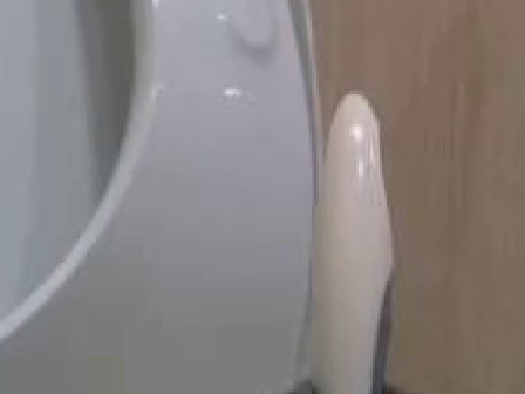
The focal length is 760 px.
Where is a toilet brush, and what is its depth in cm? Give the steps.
Pixel: (350, 287)
Edge pixels: (313, 298), (393, 302)
Size in pixels = sqrt((393 - 313)**2 + (302 - 298)**2) = 80 px
Physical size ~ 2.1 cm
Distance from the camera = focal length * physical size / size in pixels = 760 * 2.1 / 80 = 19.9 cm
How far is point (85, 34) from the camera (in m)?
0.328
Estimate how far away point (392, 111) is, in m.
0.717
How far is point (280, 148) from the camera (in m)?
0.320
